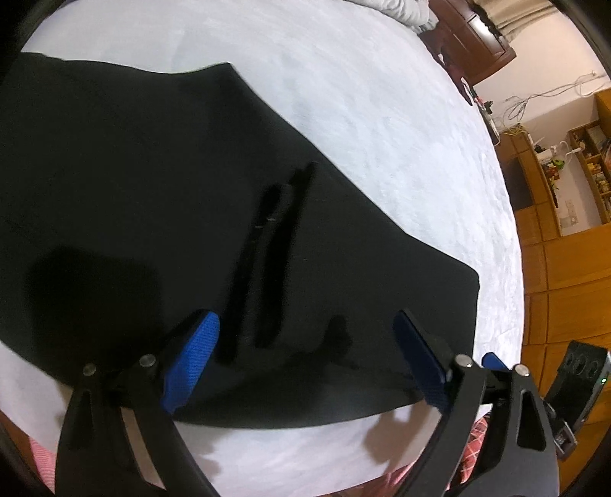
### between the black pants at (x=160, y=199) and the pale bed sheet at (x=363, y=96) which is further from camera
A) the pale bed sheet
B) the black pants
A)

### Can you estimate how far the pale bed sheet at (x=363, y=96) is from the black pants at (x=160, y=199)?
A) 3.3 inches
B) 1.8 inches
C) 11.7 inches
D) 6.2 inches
C)

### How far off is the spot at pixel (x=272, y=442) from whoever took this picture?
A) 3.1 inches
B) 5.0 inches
B)

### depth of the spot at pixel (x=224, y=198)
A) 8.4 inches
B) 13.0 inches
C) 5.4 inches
C)

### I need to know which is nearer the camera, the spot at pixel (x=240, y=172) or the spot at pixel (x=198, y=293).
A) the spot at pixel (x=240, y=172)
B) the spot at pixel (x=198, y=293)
B)

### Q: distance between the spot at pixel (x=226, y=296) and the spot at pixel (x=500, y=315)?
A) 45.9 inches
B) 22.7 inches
B)

